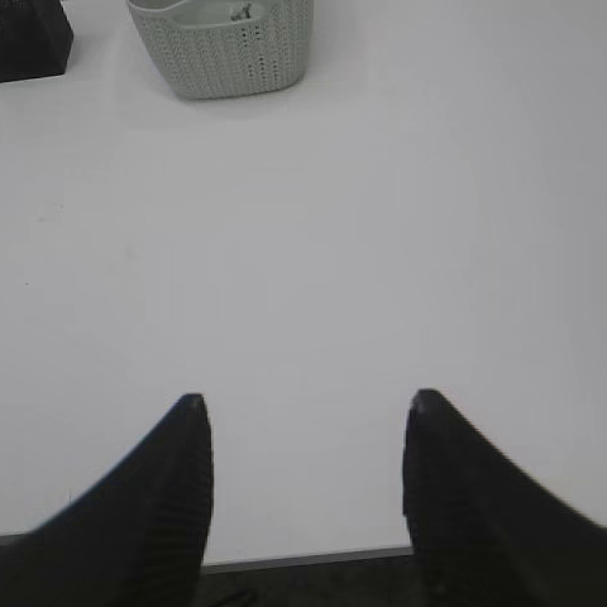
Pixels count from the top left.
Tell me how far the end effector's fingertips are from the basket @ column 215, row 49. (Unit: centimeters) From the end effector fingertips to the basket @ column 215, row 49 it is 44.0 cm.
